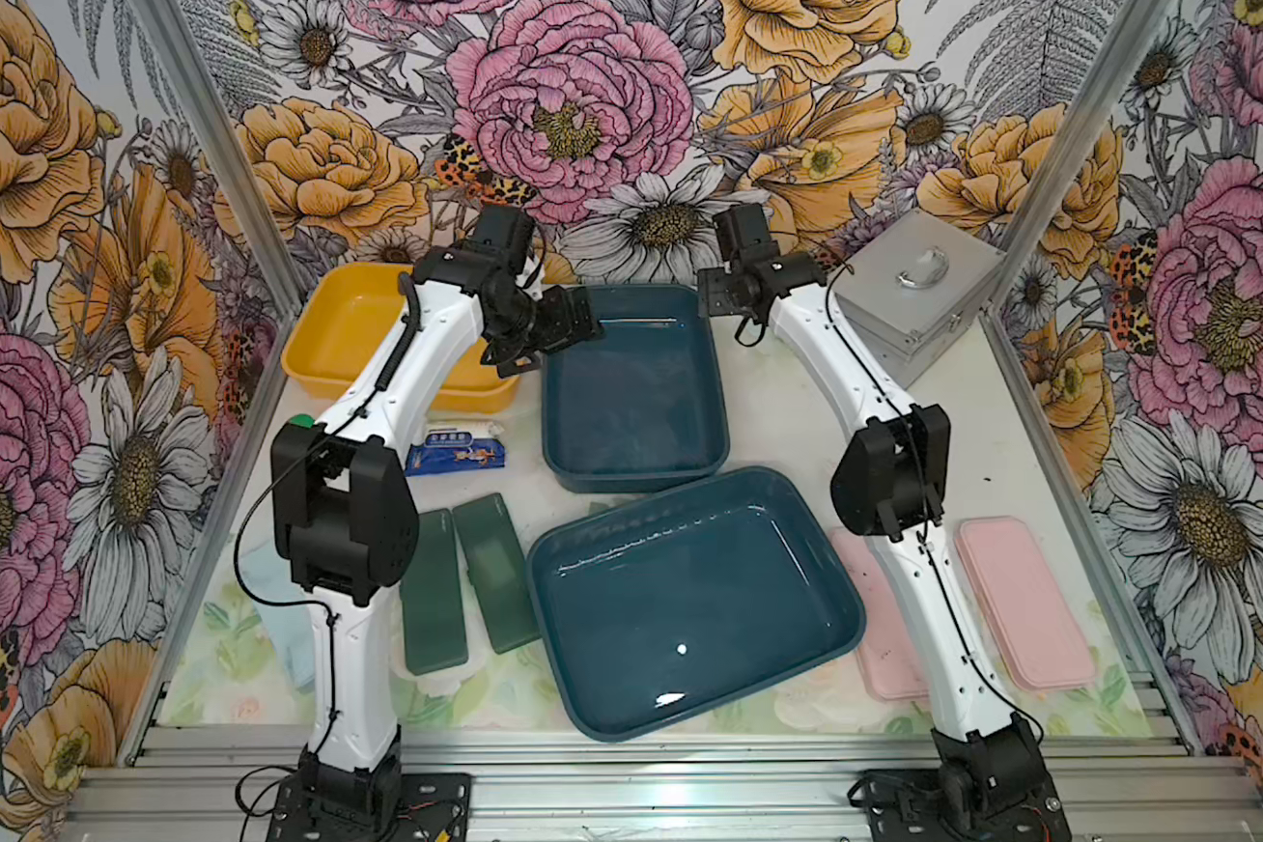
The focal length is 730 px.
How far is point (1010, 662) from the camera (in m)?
0.836
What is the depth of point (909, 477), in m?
0.710
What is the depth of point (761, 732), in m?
0.813
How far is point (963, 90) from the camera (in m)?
1.003
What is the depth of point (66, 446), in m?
0.759
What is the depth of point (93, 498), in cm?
79.7
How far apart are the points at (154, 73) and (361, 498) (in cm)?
70.9
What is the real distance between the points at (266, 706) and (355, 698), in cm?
29.9
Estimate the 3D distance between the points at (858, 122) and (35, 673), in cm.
115.7
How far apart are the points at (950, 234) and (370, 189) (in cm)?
88.5
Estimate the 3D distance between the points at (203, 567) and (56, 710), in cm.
25.1
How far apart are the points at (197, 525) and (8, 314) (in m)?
0.415
